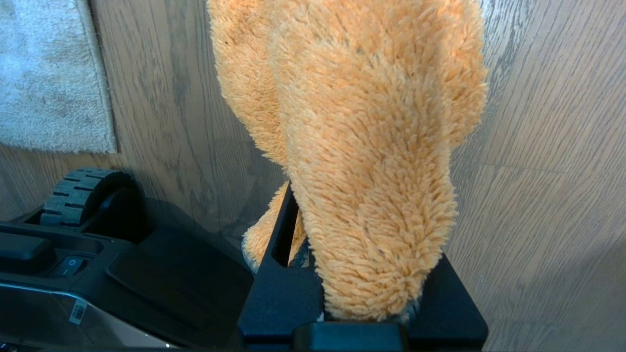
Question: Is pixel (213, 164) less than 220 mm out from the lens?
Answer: No.

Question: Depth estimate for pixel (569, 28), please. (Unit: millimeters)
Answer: About 369 mm.

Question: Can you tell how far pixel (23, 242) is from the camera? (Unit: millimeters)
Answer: Looks like 321 mm.

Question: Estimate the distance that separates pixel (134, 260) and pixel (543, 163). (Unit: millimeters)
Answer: Best guess: 536 mm.

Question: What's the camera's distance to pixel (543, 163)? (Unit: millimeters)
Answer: It's 451 mm away.

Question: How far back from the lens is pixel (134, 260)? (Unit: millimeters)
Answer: 339 mm from the camera.

